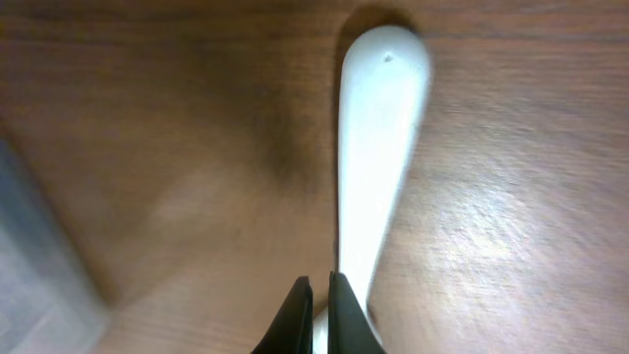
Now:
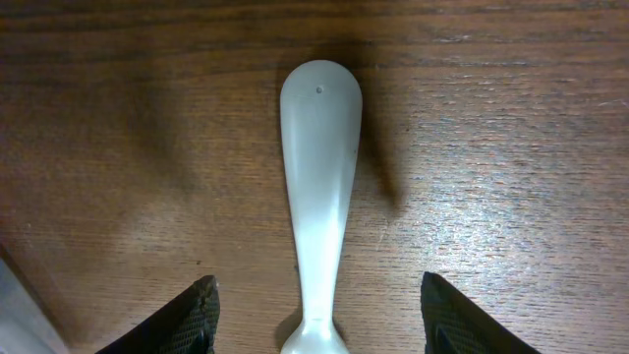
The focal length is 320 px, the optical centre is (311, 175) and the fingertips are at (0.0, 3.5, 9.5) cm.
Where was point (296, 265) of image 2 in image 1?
[335, 242]
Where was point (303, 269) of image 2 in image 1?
[342, 246]
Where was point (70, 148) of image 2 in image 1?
[123, 111]
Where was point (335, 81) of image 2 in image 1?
[405, 49]
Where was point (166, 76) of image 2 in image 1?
[224, 39]
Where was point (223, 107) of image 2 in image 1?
[279, 75]
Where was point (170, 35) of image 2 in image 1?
out of view
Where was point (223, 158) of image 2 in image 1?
[273, 130]
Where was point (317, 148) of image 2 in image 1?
[379, 122]
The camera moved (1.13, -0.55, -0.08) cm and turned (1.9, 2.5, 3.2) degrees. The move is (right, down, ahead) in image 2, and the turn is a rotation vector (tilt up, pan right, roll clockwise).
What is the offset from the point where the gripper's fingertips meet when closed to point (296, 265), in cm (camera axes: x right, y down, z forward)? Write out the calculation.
Same point in image 1: (335, 242)
Lens distortion: small
Corrected for the turn = (335, 242) rotated by (-1.9, -2.5, -3.2) degrees = (325, 252)
Parallax in x = 325 − 296 = 29 px
Pixels from centre = 325 − 311 = 14 px
Depth = (focal length × move right − pixels from centre × move ahead) ÷ parallax = (320 × 1.13 − 14 × (-0.08)) ÷ 29 = (361.6 − (-1.12)) ÷ 29 = 362.72 ÷ 29 = 12.5 cm
Right of the camera = (x − centre x) × depth ÷ focal length = (296 − 311) × 12.5 ÷ 320 = -0.6 cm
Down from the camera = (y − centre y) × depth ÷ focal length = (265 − 175) × 12.5 ÷ 320 = 3.5 cm
From the fingertips = (right, down, depth) − fingertips = (-0.6, 3.5, 12.5) − (0.0, 3.5, 9.5) = (-0.6, 0.0, 3.0) cm
If I closed now, would that point be between the fingertips? no
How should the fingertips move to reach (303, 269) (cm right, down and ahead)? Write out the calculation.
Same point in image 1: (342, 246)
Lens distortion: small
Corrected for the turn = (342, 246) rotated by (-1.9, -2.5, -3.2) degrees = (332, 255)
Parallax in x = 332 − 303 = 29 px
Pixels from centre = 332 − 311 = 21 px
Depth = (focal length × move right − pixels from centre × move ahead) ÷ parallax = (320 × 1.13 − 21 × (-0.08)) ÷ 29 = (361.6 − (-1.68)) ÷ 29 = 363.28 ÷ 29 = 12.5 cm
Right of the camera = (x − centre x) × depth ÷ focal length = (303 − 311) × 12.5 ÷ 320 = -0.3 cm
Down from the camera = (y − centre y) × depth ÷ focal length = (269 − 175) × 12.5 ÷ 320 = 3.7 cm
From the fingertips = (right, down, depth) − fingertips = (-0.3, 3.7, 12.5) − (0.0, 3.5, 9.5) = (-0.3, 0.2, 3.0) cm
If I closed now, would that point be between the fingertips? no
